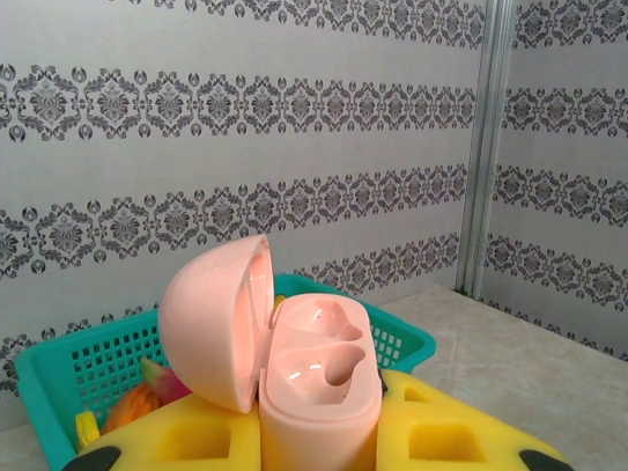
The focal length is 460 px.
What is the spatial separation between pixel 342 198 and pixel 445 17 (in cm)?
34.5

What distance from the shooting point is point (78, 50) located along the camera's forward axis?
444 mm

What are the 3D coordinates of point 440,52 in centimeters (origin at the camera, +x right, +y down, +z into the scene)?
(20.8, -30.2, 74.6)

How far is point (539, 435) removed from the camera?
0.493 metres

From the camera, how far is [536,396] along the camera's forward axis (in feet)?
1.842

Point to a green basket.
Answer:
[45, 381]

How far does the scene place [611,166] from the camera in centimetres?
69.0

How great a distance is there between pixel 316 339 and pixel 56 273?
478mm

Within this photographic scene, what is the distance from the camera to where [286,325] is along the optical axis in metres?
0.096

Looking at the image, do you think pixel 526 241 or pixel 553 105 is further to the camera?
pixel 526 241

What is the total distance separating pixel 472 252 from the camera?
89.3cm

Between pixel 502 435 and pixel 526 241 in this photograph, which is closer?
pixel 502 435

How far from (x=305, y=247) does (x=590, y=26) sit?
21.50 inches

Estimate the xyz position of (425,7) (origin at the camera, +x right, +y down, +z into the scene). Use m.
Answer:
(0.173, -0.355, 0.703)

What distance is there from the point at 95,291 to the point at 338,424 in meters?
0.509

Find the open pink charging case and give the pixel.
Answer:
[300,381]

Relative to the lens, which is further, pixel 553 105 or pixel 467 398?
pixel 553 105

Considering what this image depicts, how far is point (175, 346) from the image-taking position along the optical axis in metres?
0.070

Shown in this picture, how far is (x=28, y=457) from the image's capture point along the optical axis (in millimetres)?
450
